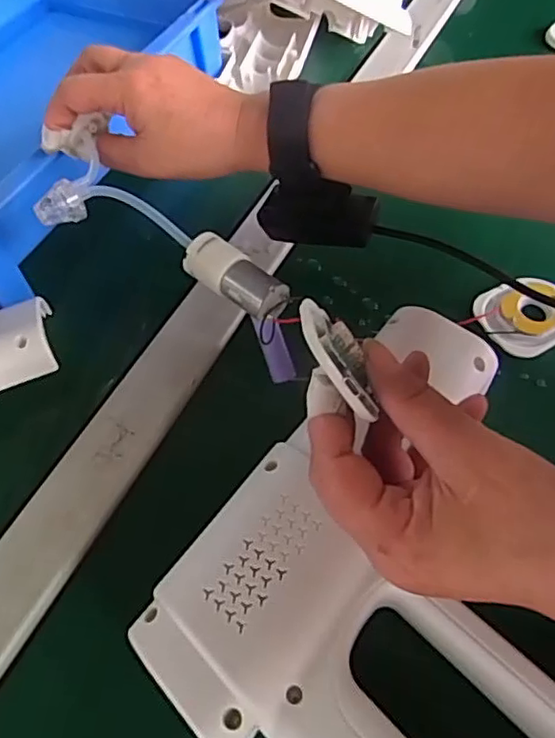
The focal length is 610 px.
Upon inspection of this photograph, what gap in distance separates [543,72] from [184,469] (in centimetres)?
28.1

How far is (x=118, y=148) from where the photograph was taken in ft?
1.112

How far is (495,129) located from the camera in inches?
10.60

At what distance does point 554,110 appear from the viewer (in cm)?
25.8

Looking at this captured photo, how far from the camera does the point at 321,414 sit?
0.798ft

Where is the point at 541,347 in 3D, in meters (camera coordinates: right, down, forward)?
(0.156, -0.015, 0.363)

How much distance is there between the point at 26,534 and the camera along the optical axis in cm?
32.7

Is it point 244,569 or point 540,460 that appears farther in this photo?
point 244,569

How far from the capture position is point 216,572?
0.259 m

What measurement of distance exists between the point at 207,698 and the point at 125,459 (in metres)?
0.138

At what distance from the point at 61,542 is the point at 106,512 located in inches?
0.99

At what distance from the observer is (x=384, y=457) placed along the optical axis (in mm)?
268

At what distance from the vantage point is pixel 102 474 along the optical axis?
1.115 ft

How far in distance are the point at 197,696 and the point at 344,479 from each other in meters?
0.095

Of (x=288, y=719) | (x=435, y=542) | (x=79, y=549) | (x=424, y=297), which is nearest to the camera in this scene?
(x=435, y=542)

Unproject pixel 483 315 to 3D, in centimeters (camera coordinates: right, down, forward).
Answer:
(12.6, -3.4, 37.1)

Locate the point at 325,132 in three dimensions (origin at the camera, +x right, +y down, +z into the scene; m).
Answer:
(0.025, -0.124, 0.302)

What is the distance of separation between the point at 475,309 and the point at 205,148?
0.631 feet

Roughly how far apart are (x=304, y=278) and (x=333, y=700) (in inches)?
9.52

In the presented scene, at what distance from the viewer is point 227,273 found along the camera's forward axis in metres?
0.327

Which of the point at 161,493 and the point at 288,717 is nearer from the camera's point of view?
the point at 288,717

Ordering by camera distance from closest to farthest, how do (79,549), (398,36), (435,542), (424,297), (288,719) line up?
(435,542) < (288,719) < (79,549) < (424,297) < (398,36)

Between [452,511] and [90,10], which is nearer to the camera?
[452,511]
